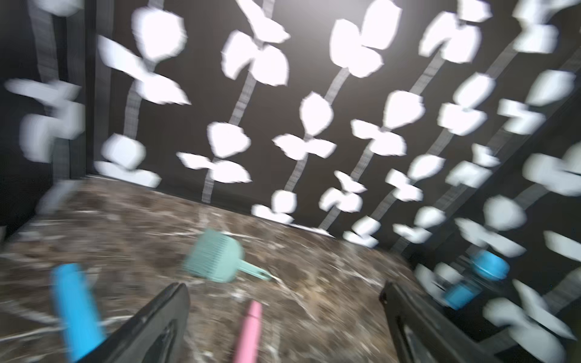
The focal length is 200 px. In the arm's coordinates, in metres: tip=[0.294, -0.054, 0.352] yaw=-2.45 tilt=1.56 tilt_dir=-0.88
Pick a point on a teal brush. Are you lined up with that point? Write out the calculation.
Teal brush: at (215, 260)
Going straight down, the gripper lands: below the picture
Offset right in the picture ≈ -0.026 m
Offset up in the picture ≈ 0.272 m
Picture right, in the arm's axes = (cos(yaw), sin(yaw)) = (cos(-2.45), sin(-2.45)) = (-0.770, -0.638)
Picture up, in the arm's axes = (-sin(yaw), cos(yaw)) = (0.638, -0.770)
Move = offset right · picture right + offset up · picture up = -0.026 · (-0.770, -0.638) + 0.272 · (0.638, -0.770) = (0.194, -0.193) m
New position = tip + move = (0.294, -0.054) + (0.194, -0.193) = (0.488, -0.247) m
Length of the move = √(0.194² + (-0.193)²) = 0.274 m
Lined up (within 0.02 m)? 0.274 ≥ 0.02, so no
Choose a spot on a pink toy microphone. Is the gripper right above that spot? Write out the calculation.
Pink toy microphone: at (247, 349)
Going straight down, the gripper lands: below the picture
Offset right in the picture ≈ 0.074 m
Offset up in the picture ≈ 0.119 m
Picture right, in the arm's axes = (cos(yaw), sin(yaw)) = (cos(-2.45), sin(-2.45)) = (-0.770, -0.638)
Picture up, in the arm's axes = (-sin(yaw), cos(yaw)) = (0.638, -0.770)
Move = offset right · picture right + offset up · picture up = 0.074 · (-0.770, -0.638) + 0.119 · (0.638, -0.770) = (0.019, -0.139) m
New position = tip + move = (0.294, -0.054) + (0.019, -0.139) = (0.313, -0.193) m
Length of the move = √(0.019² + (-0.139)²) = 0.140 m
Lined up (within 0.02 m)? 0.140 ≥ 0.02, so no
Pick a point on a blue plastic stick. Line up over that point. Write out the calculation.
Blue plastic stick: at (73, 299)
Going straight down, the gripper lands: below the picture
Offset right in the picture ≈ -0.196 m
Offset up in the picture ≈ 0.125 m
Picture right, in the arm's axes = (cos(yaw), sin(yaw)) = (cos(-2.45), sin(-2.45)) = (-0.770, -0.638)
Picture up, in the arm's axes = (-sin(yaw), cos(yaw)) = (0.638, -0.770)
Move = offset right · picture right + offset up · picture up = -0.196 · (-0.770, -0.638) + 0.125 · (0.638, -0.770) = (0.231, 0.029) m
New position = tip + move = (0.294, -0.054) + (0.231, 0.029) = (0.525, -0.025) m
Length of the move = √(0.231² + 0.029²) = 0.233 m
Already lined up (within 0.02 m)? 0.233 ≥ 0.02, so no
